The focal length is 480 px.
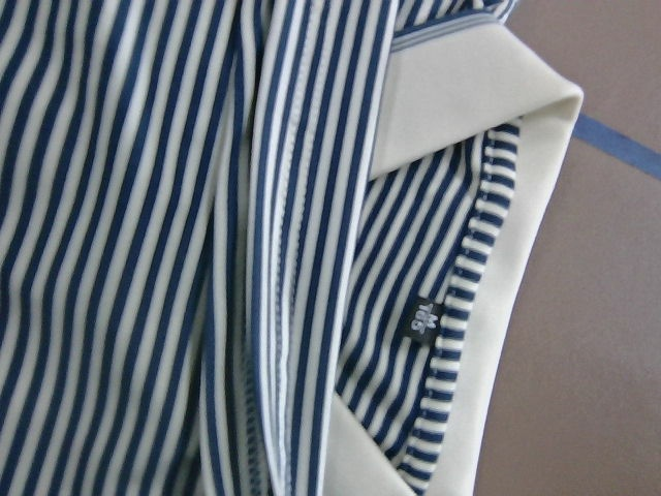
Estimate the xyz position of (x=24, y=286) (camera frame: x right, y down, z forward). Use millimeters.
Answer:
(-81, 11, 125)

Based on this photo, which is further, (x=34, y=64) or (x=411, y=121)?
(x=411, y=121)

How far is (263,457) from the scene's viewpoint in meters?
0.137

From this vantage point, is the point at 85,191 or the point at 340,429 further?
the point at 340,429

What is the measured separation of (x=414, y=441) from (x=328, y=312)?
53mm

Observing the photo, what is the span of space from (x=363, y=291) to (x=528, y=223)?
2.43 inches

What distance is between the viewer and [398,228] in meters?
0.158

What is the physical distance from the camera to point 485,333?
0.164m

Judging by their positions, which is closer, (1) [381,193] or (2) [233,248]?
(2) [233,248]

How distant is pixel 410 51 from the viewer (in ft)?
0.504

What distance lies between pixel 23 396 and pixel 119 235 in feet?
0.162

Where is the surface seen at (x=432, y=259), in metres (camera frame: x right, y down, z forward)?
(0.033, 0.004, 0.157)

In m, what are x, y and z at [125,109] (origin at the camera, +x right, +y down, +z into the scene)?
(-0.055, -0.037, 0.127)

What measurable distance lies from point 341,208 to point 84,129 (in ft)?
0.240

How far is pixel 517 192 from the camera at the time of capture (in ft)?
0.523

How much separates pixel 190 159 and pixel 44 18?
0.051 m

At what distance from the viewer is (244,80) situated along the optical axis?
0.448 feet

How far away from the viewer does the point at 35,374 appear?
0.126 meters

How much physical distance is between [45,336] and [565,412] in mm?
179

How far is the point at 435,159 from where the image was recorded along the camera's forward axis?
0.527 feet

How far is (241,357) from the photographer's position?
0.446 feet
